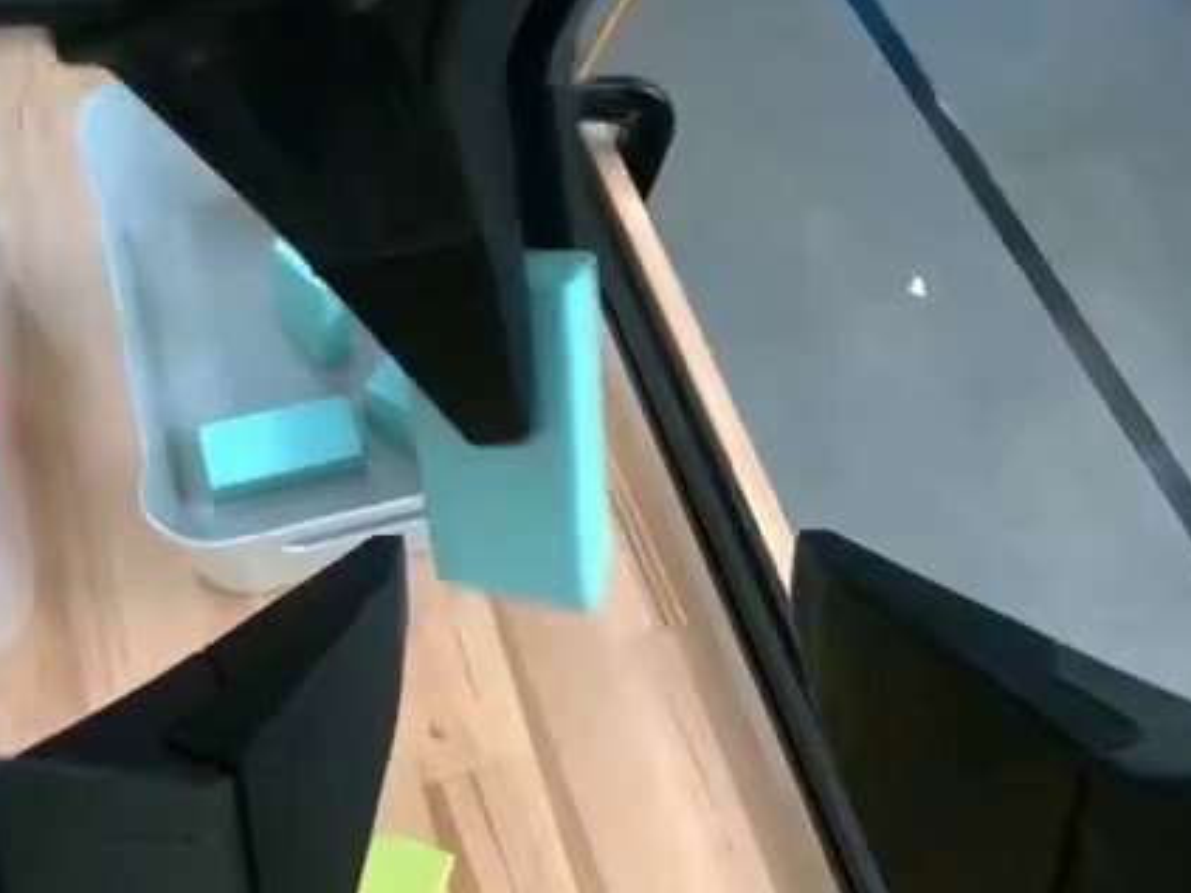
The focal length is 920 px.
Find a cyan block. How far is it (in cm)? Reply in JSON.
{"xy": [302, 322], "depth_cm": 38.0}
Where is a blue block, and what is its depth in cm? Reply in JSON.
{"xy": [277, 449], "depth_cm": 36.3}
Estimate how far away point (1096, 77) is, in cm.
213.1
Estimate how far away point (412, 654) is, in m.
0.354
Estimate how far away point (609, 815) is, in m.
0.341
